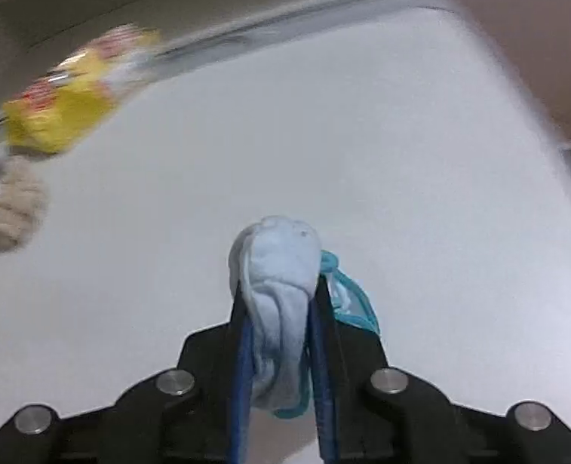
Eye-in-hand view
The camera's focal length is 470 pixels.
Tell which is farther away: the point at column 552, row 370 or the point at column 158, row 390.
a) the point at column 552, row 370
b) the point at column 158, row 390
a)

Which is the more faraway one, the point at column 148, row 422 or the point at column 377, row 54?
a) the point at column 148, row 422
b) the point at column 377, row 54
b)

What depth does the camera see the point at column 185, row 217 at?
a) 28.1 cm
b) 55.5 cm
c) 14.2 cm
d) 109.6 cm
a)

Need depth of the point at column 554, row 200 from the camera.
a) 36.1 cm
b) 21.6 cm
b)

